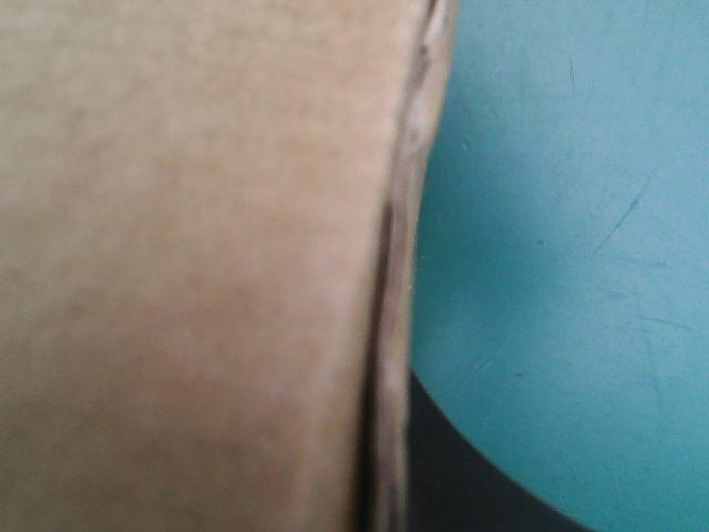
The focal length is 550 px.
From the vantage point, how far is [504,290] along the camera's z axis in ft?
0.724

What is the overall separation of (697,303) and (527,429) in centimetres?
8.1

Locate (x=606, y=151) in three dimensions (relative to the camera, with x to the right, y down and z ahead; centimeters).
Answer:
(9.4, -3.3, 20.6)

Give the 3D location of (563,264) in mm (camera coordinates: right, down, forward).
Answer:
(82, 9, 214)

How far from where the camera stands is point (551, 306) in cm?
21.8

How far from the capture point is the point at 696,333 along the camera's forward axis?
8.14 inches

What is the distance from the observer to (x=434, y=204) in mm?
222

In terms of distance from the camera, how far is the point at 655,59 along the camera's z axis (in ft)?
0.651

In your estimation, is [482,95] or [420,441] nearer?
[420,441]

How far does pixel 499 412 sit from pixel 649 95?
13.5cm

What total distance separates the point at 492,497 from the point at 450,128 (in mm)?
169

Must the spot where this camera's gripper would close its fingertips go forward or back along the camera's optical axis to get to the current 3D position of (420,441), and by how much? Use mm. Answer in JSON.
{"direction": "back", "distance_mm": 41}

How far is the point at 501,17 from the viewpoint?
0.208m

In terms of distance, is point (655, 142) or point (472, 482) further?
point (655, 142)

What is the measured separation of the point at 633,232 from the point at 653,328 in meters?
0.038

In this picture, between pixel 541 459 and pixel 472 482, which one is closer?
pixel 472 482

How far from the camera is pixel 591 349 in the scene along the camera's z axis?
0.216 metres

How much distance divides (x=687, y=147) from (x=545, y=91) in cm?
5.4

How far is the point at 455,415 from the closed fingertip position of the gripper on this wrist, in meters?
0.125

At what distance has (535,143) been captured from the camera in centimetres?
21.1

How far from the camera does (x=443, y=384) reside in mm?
231

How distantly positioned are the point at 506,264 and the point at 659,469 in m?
0.100

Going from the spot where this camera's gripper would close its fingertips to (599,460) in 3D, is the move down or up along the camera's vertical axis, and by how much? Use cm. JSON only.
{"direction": "down", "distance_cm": 5.6}

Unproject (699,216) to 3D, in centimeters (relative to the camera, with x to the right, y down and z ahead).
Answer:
(12.6, -0.9, 20.2)

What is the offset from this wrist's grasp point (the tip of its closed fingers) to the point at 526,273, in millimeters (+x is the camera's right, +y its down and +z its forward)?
(68, -19, 96)
